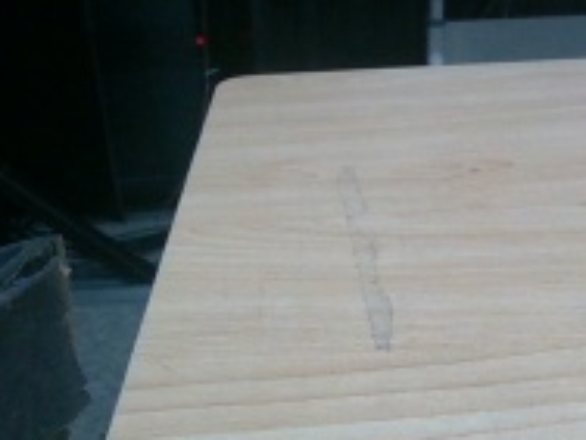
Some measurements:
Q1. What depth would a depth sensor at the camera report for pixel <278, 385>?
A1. It's roughly 0.24 meters from the lens.

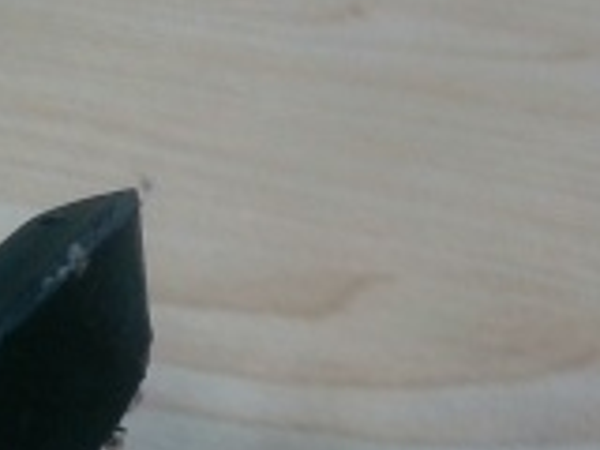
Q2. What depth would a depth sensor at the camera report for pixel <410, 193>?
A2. It's roughly 0.18 meters from the lens.

